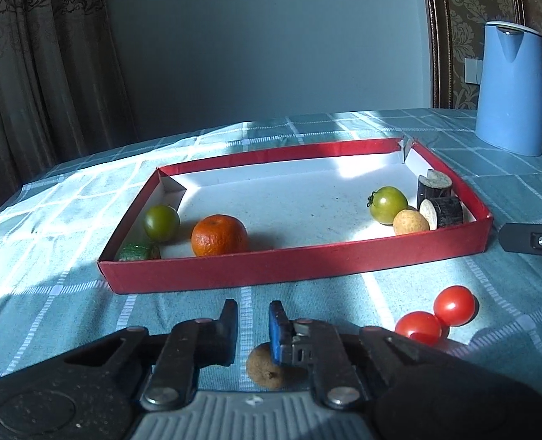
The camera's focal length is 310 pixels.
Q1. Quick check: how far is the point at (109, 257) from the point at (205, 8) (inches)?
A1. about 44.4 inches

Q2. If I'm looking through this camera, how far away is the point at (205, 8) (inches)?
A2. about 37.9 inches

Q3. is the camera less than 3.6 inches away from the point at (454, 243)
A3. no

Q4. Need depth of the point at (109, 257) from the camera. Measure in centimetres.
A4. about 22.2 centimetres

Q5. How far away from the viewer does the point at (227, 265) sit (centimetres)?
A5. about 20.6 centimetres

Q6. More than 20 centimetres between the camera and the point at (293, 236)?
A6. yes

